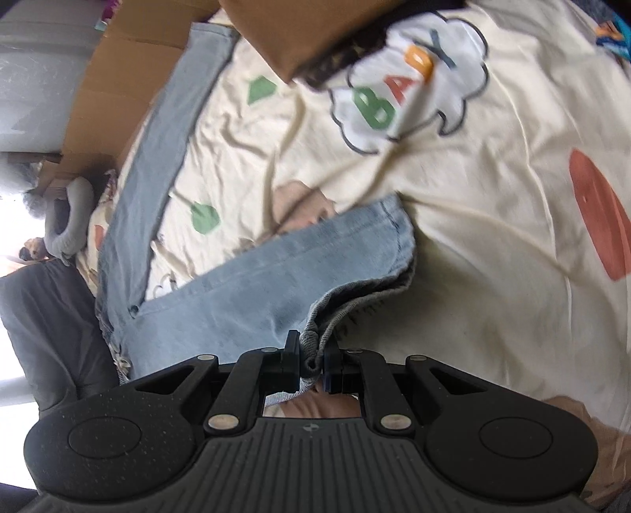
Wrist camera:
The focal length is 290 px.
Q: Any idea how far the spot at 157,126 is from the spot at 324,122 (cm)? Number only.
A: 47.2
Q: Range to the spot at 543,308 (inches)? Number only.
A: 6.9
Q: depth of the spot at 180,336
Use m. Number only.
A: 0.487
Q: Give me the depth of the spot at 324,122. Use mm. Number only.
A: 278
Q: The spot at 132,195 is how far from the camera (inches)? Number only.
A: 25.1
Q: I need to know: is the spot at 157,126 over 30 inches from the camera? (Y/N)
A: N
